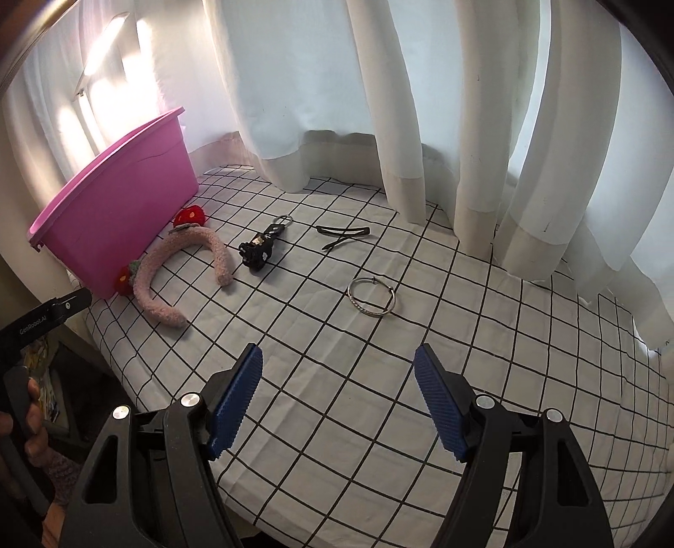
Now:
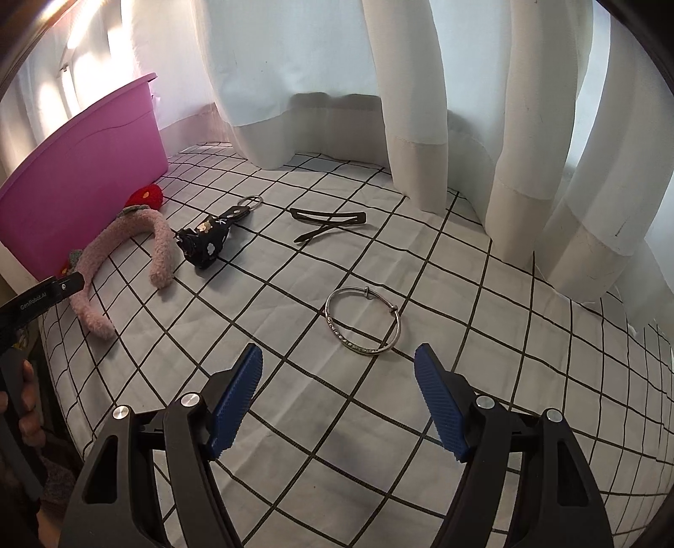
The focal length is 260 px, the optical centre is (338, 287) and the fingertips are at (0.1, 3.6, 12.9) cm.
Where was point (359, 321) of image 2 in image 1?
[370, 297]
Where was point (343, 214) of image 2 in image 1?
[353, 228]
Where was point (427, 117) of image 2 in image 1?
[408, 159]
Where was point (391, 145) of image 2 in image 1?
[385, 176]
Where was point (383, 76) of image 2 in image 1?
[376, 124]
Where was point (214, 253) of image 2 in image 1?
[266, 259]
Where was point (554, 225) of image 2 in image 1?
[502, 227]
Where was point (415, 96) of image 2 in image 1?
[399, 146]
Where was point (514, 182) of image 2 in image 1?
[467, 203]
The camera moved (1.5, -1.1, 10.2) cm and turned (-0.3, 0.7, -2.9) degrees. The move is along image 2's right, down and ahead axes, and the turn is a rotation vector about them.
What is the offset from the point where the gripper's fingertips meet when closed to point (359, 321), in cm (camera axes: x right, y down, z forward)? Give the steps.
Same point in image 1: (370, 297)
Lens distortion: small
Without the rotation = (370, 297) rotated by (0.3, -0.7, 2.9) degrees = (366, 297)
Disparity in y = 297 − 321 = -24 px
Pixels from centre = 297 − 287 = 10 px
Depth = (focal length × move down − pixels from centre × move ahead) ÷ disparity = (260 × (-1.1) − 10 × 10.2) ÷ (-24) = (-286 − 102) ÷ (-24) = -388 ÷ (-24) = 16.2 cm
Right of the camera = (x − centre x) × depth ÷ focal length = (359 − 338) × 16.2 ÷ 260 = 1.3 cm
Down from the camera = (y − centre y) × depth ÷ focal length = (321 − 287) × 16.2 ÷ 260 = 2.1 cm
Offset = (right, down, depth) − fingertips = (1.3, 2.1, 16.2) − (0.1, 3.6, 12.9) = (1.2, -1.5, 3.3) cm
Between the fingers? no
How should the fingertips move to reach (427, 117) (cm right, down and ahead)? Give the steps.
Same point in image 1: (408, 159)
Lens distortion: too large to triangulate
Estimated depth ≈ 15.7 cm
Right of the camera ≈ 6.7 cm
Down from the camera ≈ -12.8 cm
Offset = (right, down, depth) − fingertips = (6.7, -12.8, 15.7) − (0.1, 3.6, 12.9) = (6.6, -16.4, 2.8) cm
Between the fingers? no
